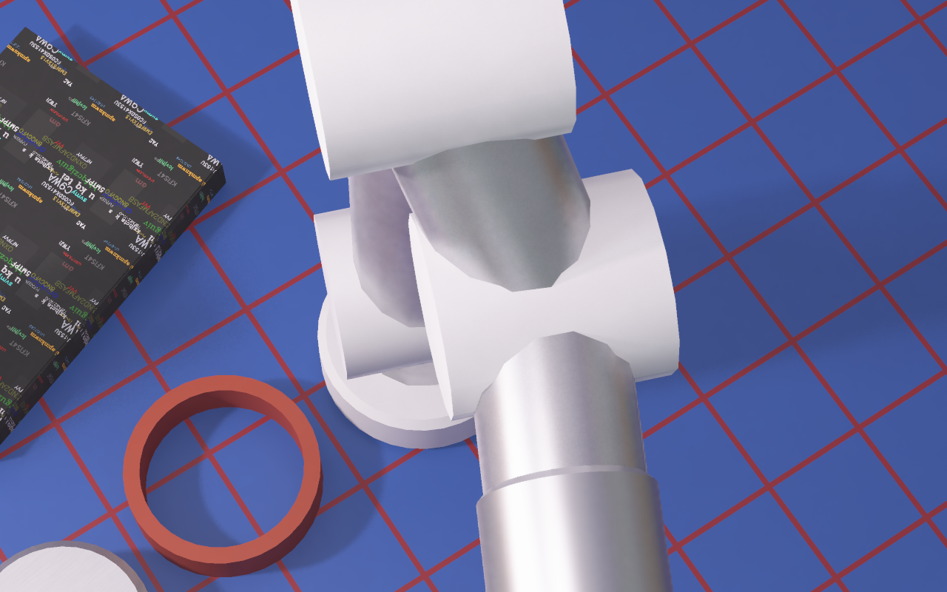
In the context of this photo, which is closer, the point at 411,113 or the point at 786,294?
the point at 411,113

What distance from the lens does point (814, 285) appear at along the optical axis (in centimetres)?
112.7

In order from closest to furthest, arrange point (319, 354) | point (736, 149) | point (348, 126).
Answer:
point (348, 126)
point (319, 354)
point (736, 149)

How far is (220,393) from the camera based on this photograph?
1083 mm

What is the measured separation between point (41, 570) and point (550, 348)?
0.354 m

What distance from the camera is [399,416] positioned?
1064 millimetres

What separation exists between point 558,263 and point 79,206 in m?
0.406

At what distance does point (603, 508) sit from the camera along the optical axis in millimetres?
759

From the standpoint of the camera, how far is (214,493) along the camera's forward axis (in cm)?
108.6

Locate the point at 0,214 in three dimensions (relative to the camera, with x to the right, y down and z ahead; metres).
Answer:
(-0.228, -0.039, 1.114)

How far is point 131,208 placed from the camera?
1116 mm

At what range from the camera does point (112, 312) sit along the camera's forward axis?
3.664 feet

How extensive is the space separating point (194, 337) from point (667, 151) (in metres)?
0.253

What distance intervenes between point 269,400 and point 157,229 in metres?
0.105

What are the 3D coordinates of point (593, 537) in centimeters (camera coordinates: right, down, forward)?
(3.9, 7.9, 75.5)

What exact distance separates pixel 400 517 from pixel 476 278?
1.071 ft

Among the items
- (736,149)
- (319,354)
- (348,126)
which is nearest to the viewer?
(348,126)

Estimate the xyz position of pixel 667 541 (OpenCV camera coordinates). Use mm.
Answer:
(91, 115, 1079)

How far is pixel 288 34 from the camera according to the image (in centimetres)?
117.7

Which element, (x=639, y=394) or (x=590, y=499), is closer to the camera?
(x=590, y=499)

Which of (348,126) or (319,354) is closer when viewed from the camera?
(348,126)

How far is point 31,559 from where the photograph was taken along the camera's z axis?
1.037m

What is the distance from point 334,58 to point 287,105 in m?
0.457
